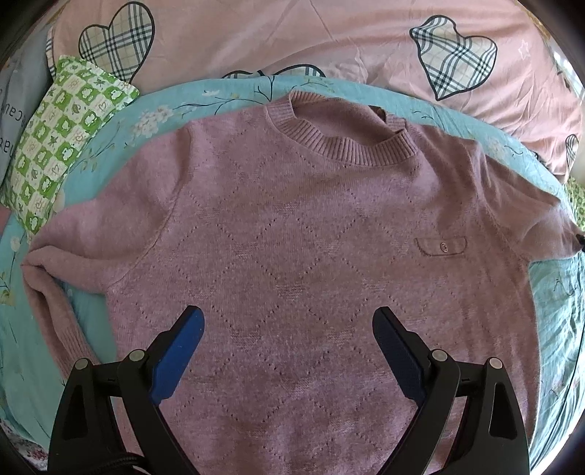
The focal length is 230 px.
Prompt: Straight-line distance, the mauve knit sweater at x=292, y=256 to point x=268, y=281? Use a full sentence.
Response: A string stretched from the mauve knit sweater at x=292, y=256 to point x=268, y=281 would measure 3.0 cm.

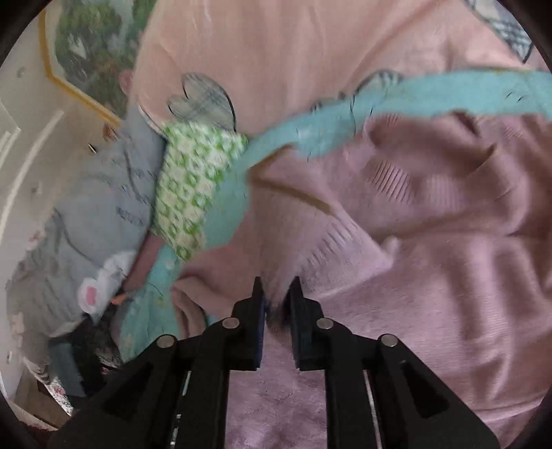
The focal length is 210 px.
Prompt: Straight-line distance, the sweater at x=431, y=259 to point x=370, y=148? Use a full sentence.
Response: A string stretched from the sweater at x=431, y=259 to point x=370, y=148 would measure 13.1 cm.

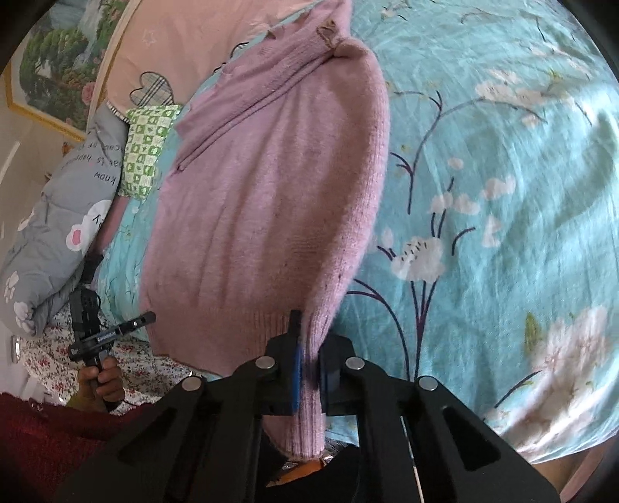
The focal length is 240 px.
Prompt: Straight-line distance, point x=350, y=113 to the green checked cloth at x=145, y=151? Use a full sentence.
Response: A string stretched from point x=350, y=113 to the green checked cloth at x=145, y=151 would measure 80.6 cm.

